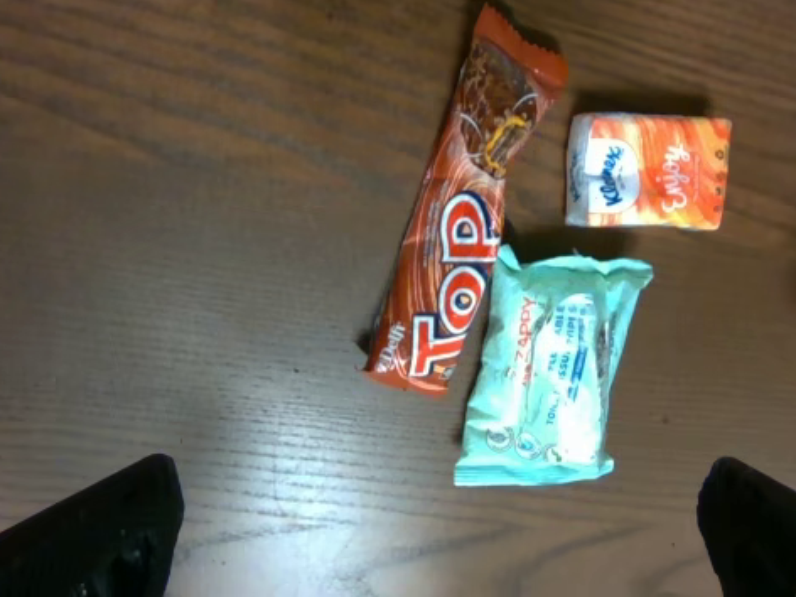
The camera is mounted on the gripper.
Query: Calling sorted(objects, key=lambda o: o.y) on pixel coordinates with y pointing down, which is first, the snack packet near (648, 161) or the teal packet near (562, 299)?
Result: the snack packet
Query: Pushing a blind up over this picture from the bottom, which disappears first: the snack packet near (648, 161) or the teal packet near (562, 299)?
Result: the teal packet
